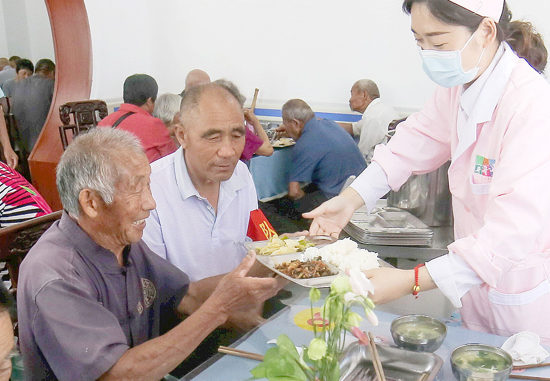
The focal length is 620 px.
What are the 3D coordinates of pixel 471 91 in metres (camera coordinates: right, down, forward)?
(0.65, -0.33, 2.14)

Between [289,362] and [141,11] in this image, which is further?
[141,11]

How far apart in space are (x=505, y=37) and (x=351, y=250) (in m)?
0.88

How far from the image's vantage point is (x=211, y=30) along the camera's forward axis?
289 inches

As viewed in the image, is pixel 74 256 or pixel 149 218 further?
pixel 149 218

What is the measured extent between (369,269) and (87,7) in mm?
5686

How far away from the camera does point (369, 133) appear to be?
6.13 metres

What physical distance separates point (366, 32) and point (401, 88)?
2.22 ft

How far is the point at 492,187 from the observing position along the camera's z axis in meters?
1.95

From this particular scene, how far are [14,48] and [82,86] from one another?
797 cm

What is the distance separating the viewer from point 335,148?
4876 mm

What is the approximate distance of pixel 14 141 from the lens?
25.2ft

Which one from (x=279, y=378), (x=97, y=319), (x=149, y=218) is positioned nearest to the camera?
(x=279, y=378)

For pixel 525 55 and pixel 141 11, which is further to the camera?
pixel 141 11

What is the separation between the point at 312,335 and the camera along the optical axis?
6.61 feet

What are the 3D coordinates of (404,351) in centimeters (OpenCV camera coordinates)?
(38, 47, 179)

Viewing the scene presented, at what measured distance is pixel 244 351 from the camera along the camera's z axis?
72.8 inches

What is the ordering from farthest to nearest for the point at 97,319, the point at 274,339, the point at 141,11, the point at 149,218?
the point at 141,11
the point at 149,218
the point at 274,339
the point at 97,319

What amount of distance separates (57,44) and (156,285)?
537 centimetres

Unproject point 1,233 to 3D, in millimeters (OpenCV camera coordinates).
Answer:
(-924, 146, 2023)

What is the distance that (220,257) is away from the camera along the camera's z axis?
256 centimetres

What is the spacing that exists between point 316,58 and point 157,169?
4575 millimetres

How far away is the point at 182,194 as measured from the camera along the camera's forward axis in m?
2.47
